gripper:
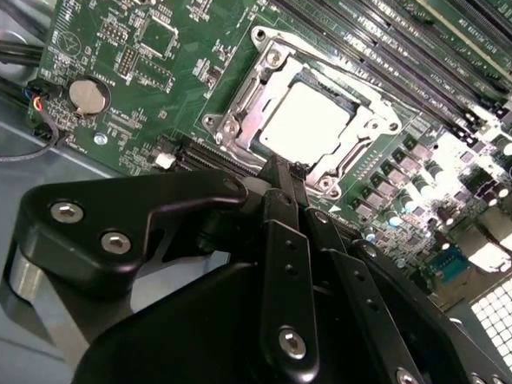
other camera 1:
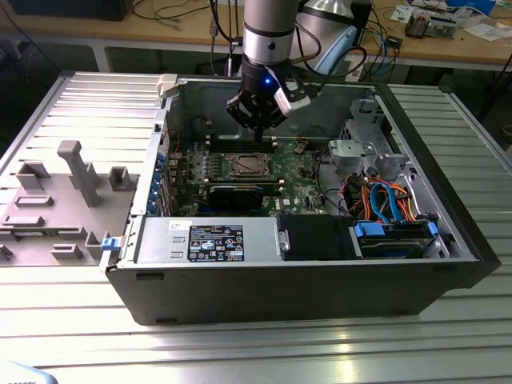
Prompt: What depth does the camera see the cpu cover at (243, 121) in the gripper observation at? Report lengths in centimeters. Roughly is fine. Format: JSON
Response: {"answer_cm": 20}

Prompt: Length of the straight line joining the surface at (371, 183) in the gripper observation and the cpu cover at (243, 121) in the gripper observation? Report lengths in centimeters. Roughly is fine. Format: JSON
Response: {"answer_cm": 9}

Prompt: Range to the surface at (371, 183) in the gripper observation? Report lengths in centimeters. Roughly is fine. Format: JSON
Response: {"answer_cm": 23}

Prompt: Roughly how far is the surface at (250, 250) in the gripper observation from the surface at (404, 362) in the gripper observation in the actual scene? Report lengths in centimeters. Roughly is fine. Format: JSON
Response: {"answer_cm": 5}

